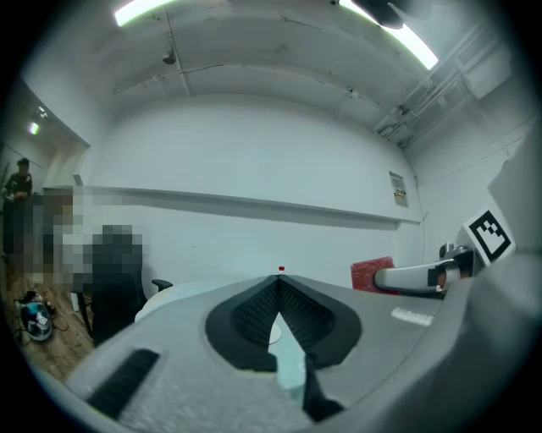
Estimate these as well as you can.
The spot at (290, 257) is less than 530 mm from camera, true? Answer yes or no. no
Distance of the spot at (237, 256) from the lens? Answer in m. 1.15 m
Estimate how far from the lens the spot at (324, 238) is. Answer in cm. 130 cm
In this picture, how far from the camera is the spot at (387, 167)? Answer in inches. 59 in
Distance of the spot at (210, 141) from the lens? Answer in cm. 118 cm
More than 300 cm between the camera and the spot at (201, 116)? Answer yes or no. no
